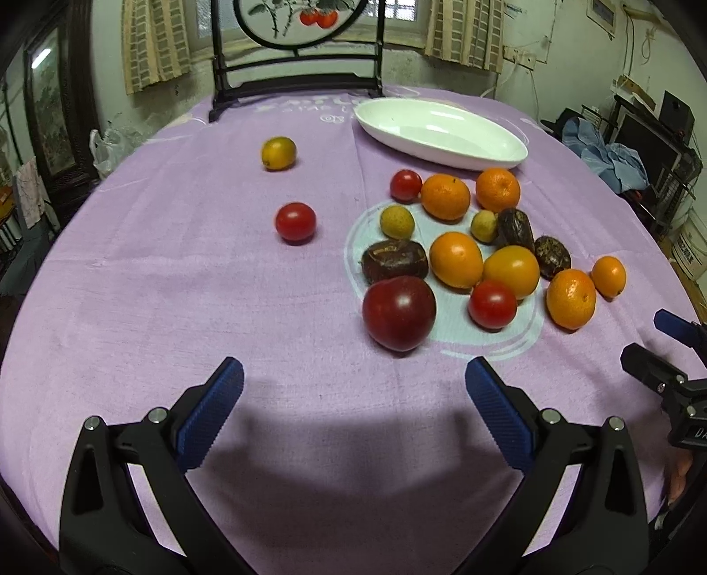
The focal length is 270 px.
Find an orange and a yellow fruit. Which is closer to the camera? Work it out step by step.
Orange: pixel (455, 254), depth ≈ 16.1 cm
Yellow fruit: pixel (278, 154), depth ≈ 25.4 cm
Comparison: 16.1 < 25.4
Closer: orange
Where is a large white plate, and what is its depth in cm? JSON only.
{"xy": [438, 132], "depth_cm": 36.5}
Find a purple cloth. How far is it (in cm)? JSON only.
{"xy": [352, 458], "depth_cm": 10.8}
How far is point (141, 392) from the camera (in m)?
0.12
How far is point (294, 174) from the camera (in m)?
0.26
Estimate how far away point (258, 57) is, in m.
0.79
